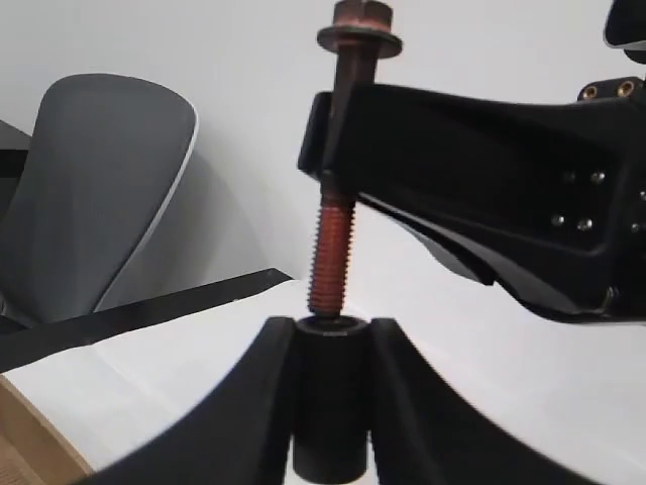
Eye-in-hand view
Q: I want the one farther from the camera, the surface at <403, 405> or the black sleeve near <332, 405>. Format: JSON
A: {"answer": "black sleeve near <332, 405>"}
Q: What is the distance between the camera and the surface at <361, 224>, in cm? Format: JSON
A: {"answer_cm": 78}
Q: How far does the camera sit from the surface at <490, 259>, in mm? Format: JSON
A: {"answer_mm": 130}
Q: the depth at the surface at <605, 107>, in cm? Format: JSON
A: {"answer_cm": 12}
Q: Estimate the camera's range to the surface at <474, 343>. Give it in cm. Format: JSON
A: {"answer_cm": 70}
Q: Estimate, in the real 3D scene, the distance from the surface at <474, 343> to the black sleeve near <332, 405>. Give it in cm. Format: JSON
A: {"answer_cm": 64}
